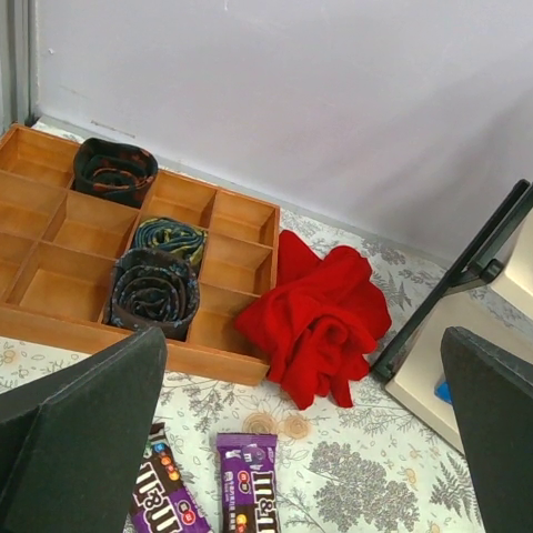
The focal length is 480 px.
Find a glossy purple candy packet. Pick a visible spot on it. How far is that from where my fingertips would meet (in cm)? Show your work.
Where the fingertips would meet: pixel (306, 332), depth ≈ 14.9 cm
Glossy purple candy packet: pixel (247, 450), depth ≈ 46.1 cm
Ahead = object depth − fingertip depth = 46.1 − 14.9 = 31.2 cm
Right of the fingertips ≈ -6.2 cm
Down from the fingertips ≈ 15.4 cm
Straight-line distance = √(ahead² + right² + down²) = √(31.2² + (-6.2)² + 15.4²) = 35.3 cm
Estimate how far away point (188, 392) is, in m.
0.493
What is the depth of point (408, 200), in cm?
76.9
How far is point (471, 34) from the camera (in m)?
0.592
